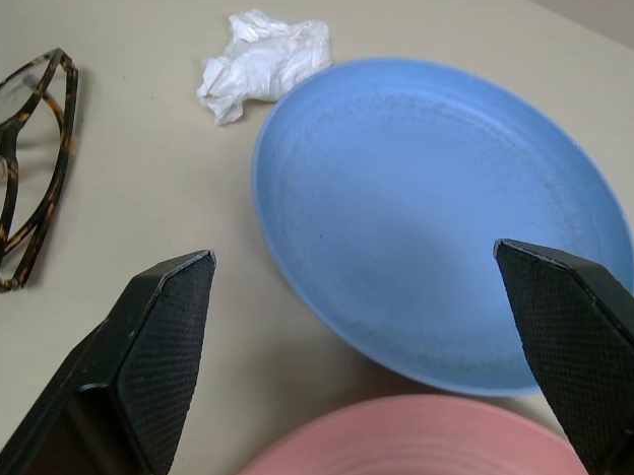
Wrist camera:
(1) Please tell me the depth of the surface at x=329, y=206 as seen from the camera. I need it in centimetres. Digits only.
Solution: 20.7
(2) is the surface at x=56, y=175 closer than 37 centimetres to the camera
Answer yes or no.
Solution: Yes.
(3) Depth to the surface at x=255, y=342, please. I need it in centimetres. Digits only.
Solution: 16.6
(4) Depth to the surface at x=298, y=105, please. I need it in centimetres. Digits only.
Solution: 22.1
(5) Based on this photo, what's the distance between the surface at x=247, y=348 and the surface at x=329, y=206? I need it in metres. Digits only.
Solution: 0.083
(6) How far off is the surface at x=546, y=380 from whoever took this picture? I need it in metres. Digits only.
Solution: 0.081
